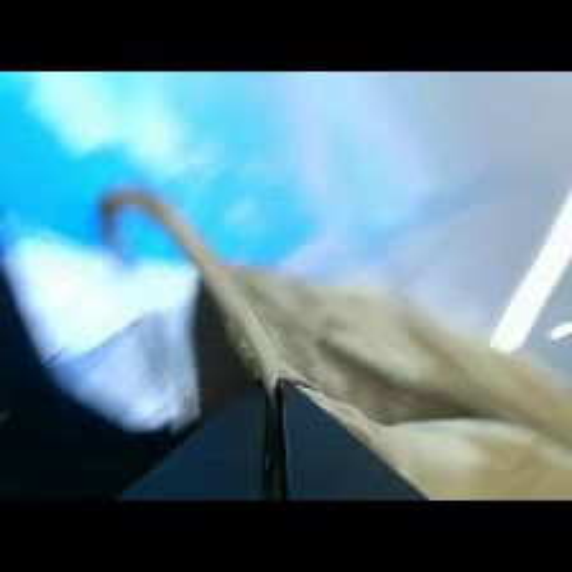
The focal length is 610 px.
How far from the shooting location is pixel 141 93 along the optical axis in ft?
0.888

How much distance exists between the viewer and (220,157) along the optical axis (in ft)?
0.981

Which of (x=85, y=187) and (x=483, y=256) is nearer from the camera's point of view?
(x=85, y=187)

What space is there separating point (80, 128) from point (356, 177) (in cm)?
15.0

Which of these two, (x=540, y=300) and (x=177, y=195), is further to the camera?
(x=540, y=300)

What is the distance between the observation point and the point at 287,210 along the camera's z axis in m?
0.320

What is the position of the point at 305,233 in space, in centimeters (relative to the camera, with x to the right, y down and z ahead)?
(2.0, -3.3, 32.7)

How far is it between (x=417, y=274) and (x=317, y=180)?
90 millimetres

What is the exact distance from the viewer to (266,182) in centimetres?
31.2

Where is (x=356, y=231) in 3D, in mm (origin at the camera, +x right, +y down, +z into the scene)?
(50, -37, 343)

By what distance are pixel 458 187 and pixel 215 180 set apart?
161 millimetres

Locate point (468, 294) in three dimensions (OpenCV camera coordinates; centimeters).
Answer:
(12.8, -0.1, 39.1)

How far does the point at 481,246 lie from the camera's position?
390 millimetres

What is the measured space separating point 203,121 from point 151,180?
0.037 metres

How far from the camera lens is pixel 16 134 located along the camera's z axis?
256 millimetres

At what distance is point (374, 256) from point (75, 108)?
17.8cm

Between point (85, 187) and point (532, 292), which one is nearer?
point (85, 187)

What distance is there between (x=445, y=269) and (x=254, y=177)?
14.3 centimetres

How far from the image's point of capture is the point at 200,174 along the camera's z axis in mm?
295

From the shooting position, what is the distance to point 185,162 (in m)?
0.291

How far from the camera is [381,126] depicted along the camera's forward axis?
0.343 metres
